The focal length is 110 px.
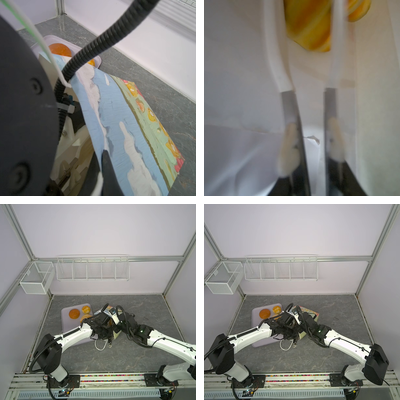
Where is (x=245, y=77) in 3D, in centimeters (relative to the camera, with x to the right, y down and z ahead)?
(-6.9, -2.4, 14.7)

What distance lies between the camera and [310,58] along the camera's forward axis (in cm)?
17.8

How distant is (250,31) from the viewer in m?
0.14

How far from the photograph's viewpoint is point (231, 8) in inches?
4.82

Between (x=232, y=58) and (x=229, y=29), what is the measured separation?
0.090 feet

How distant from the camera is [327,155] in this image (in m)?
0.07

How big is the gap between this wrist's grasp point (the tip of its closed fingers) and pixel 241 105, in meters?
0.11

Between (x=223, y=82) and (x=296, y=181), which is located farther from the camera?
(x=223, y=82)

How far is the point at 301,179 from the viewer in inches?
2.72

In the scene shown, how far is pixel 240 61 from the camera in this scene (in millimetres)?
139

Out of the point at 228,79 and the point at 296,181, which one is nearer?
the point at 296,181

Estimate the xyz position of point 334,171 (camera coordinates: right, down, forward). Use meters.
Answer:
(0.021, 0.042, 0.067)

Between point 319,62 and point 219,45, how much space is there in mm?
133

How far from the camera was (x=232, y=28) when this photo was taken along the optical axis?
0.418 ft

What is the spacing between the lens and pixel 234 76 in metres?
0.14

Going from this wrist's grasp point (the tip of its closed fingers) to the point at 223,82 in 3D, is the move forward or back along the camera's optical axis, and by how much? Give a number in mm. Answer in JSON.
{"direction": "forward", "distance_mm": 44}

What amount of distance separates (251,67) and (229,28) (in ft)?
0.14

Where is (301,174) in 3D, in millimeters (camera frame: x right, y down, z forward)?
(0, 46, 71)

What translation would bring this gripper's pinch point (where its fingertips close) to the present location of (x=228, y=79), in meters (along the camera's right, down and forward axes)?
(-0.095, -0.070, 0.046)

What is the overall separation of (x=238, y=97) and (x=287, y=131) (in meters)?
0.10

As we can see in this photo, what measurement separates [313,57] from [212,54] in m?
0.13

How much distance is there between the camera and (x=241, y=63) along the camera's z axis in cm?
14.0

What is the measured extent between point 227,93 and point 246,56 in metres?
0.05
